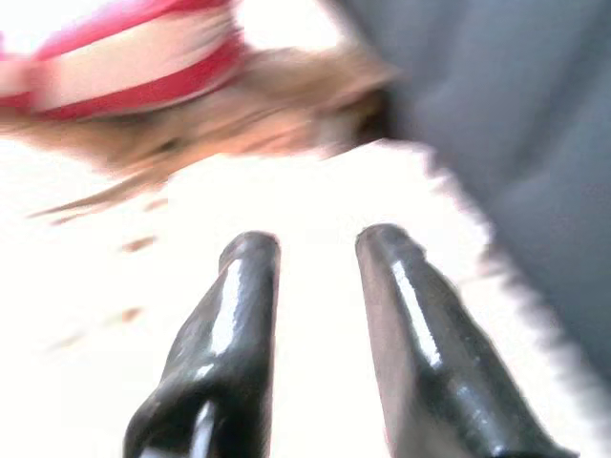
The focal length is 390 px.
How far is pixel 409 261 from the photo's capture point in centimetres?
7.5

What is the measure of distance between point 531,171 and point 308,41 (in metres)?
0.484

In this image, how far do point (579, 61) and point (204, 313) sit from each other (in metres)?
0.415

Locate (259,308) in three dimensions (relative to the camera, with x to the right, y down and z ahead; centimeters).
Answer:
(-0.8, 1.4, 6.5)

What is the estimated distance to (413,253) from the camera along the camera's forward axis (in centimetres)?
7.9

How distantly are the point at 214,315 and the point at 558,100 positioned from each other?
0.431 metres

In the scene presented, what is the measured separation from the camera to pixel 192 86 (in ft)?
2.150

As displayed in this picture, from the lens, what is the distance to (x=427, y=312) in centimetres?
6.4

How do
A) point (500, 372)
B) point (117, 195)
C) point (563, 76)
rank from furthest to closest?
point (117, 195) > point (563, 76) > point (500, 372)

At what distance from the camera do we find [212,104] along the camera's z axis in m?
0.668

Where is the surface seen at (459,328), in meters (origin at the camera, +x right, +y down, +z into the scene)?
(0.024, 0.017, 0.061)

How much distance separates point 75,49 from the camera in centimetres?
59.1

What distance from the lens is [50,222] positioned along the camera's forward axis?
20.26 inches

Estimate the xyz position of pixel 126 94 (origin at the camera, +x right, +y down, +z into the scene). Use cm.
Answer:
(-30.7, -22.1, 65.8)

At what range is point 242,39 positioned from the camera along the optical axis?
2.177 feet

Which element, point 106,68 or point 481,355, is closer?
point 481,355

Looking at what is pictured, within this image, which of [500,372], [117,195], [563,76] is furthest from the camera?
[117,195]

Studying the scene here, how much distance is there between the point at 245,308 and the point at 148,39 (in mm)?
606

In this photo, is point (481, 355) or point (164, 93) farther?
point (164, 93)

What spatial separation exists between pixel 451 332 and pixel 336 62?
0.765m

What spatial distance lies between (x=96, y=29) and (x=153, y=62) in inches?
3.34

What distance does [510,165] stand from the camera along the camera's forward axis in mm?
444
